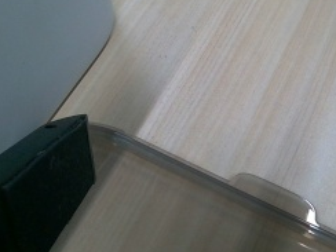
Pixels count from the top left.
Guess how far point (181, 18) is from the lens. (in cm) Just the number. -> 18.3
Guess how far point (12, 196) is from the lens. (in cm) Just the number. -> 5.9
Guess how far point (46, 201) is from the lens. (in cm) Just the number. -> 7.0
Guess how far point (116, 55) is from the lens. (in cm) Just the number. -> 17.9
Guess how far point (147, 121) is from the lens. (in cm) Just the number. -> 16.2
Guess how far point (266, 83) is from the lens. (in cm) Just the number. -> 16.2
